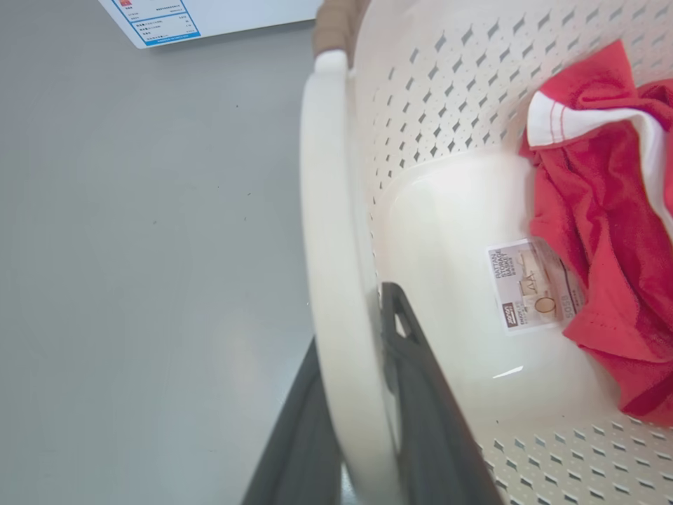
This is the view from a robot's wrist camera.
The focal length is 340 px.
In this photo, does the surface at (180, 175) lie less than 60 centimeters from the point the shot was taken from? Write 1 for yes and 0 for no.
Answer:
1
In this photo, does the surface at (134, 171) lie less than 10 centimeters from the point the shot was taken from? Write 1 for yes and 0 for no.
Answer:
0
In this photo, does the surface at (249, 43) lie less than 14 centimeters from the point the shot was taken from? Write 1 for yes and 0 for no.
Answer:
0
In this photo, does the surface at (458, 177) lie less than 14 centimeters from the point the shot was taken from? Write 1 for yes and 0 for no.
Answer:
0
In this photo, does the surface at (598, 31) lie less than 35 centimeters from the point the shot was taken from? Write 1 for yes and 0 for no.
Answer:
1
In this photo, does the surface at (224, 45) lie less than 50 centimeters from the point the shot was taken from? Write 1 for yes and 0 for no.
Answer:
1
